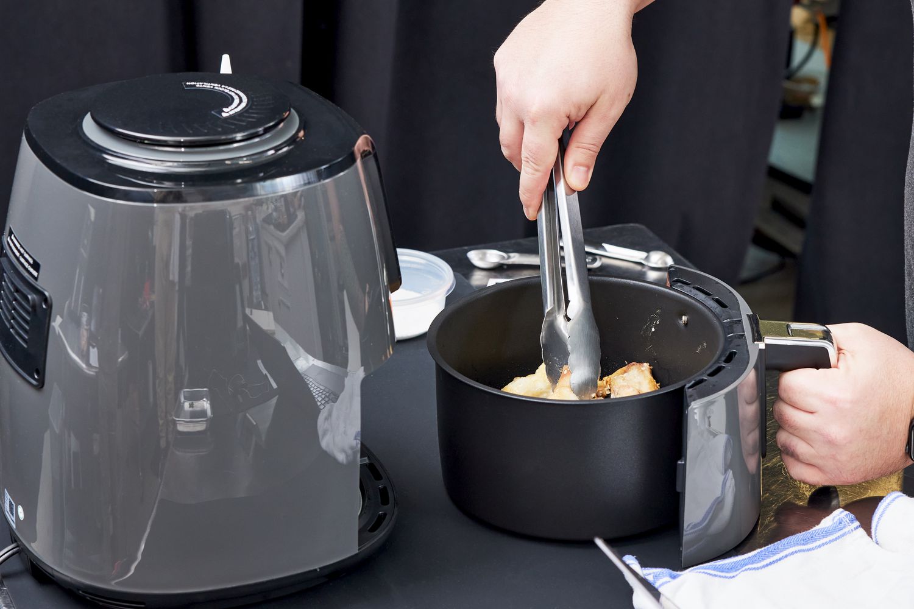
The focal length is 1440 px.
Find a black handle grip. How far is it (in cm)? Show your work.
Location: (797, 345)
Edges: (765, 341), (836, 351)
Apparent size = sqrt((836 - 765)^2 + (351 - 341)^2) = 72 px
Physical size ≈ 5.9 cm
Depth = focal length * physical size / apparent size = 1440 * 5.9 / 72 = 118.0 cm
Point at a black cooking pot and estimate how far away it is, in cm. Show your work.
Location: (584, 437)
Edges: (442, 457), (820, 349)
Apparent size = sqrt((820 - 442)^2 + (457 - 349)^2) = 393 px
Physical size ≈ 31.0 cm
Depth = focal length * physical size / apparent size = 1440 * 31.0 / 393 = 113.6 cm
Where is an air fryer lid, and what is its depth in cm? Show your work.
Location: (192, 138)
Edges: (25, 138), (370, 144)
Apparent size = sqrt((370 - 25)^2 + (144 - 138)^2) = 345 px
Physical size ≈ 24.2 cm
Depth = focal length * physical size / apparent size = 1440 * 24.2 / 345 = 101.0 cm
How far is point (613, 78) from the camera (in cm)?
132.9
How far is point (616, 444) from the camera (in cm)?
109.4
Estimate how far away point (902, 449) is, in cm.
122.8
